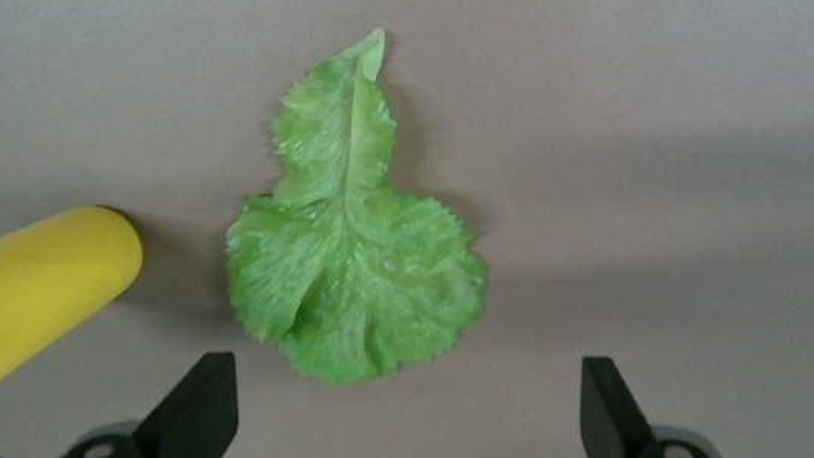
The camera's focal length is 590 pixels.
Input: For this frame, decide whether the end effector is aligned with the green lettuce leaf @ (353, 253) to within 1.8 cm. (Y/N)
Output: N
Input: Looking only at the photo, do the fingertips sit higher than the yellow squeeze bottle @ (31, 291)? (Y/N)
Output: N
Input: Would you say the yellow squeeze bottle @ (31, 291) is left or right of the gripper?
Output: left
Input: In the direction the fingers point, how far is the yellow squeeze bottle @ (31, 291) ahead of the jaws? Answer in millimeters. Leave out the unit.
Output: 51
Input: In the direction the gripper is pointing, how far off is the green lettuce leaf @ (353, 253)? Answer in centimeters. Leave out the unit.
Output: 11.6
